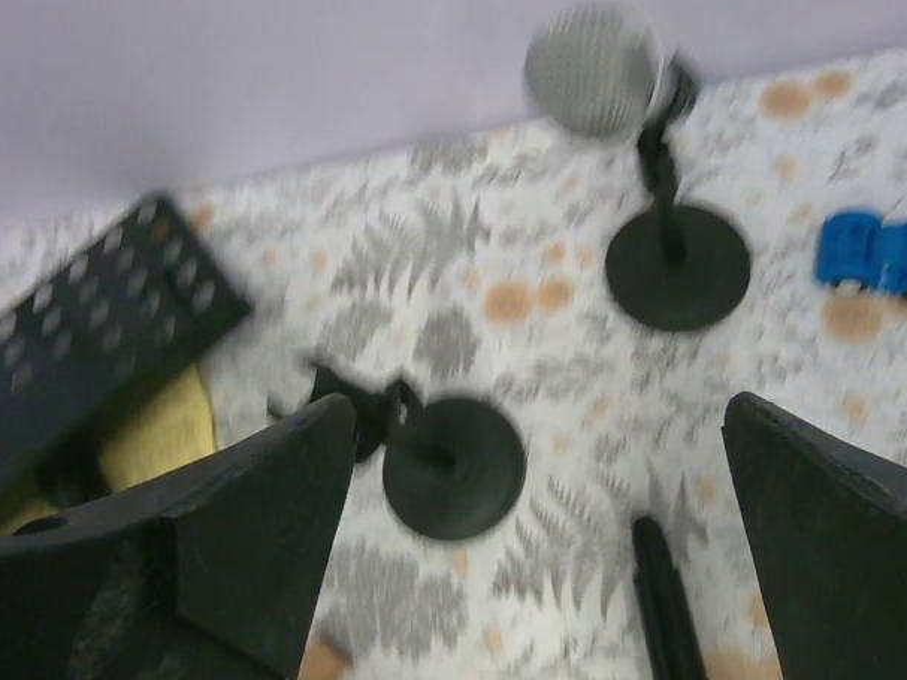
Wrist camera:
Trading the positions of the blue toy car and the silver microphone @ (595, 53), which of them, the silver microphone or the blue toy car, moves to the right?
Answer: the silver microphone
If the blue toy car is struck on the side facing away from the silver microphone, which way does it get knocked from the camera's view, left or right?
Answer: left
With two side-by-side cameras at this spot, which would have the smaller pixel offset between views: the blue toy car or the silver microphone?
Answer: the blue toy car
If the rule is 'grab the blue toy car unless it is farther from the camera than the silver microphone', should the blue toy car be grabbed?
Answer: no
